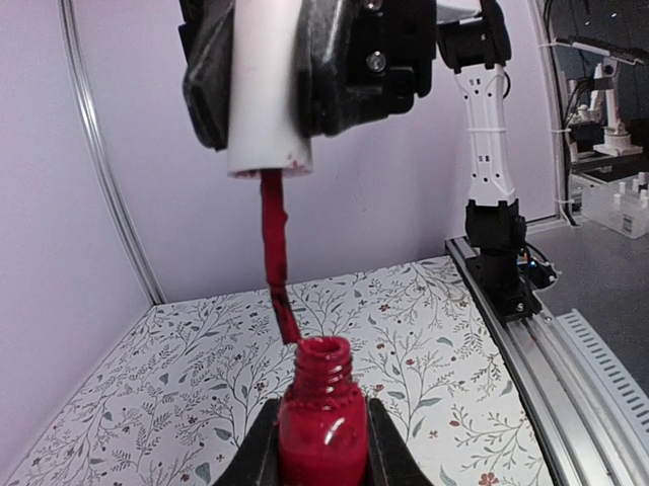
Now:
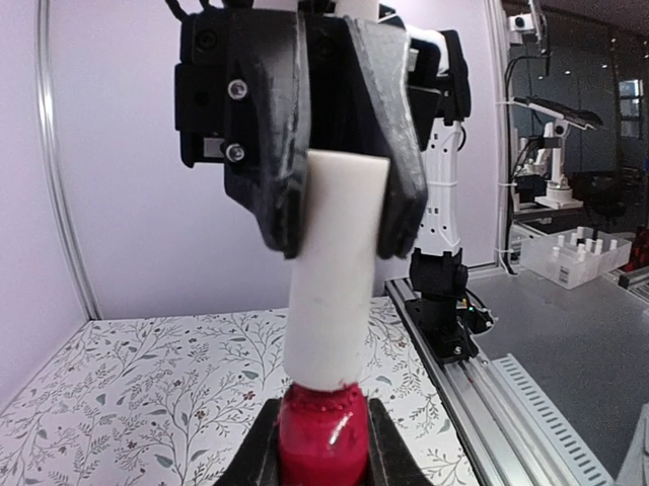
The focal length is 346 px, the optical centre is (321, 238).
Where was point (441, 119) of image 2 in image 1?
[482, 65]
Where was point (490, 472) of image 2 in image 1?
[553, 437]
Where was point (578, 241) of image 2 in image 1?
[640, 187]
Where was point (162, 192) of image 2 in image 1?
[212, 173]
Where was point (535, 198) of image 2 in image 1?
[594, 147]
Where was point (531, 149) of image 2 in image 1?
[582, 91]
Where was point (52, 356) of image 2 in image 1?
[118, 343]
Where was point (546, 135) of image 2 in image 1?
[596, 76]
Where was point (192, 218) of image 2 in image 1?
[244, 194]
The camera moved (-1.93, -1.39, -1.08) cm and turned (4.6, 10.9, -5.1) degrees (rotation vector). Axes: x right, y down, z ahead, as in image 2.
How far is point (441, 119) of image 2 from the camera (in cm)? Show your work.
Match in image 1: (482, 65)
Lens distortion: too large to triangulate
Depth by eye ≈ 43.1 cm
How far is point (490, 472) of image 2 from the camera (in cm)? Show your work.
Match in image 1: (553, 437)
Lens distortion: too large to triangulate
Depth by eye ≈ 27.3 cm
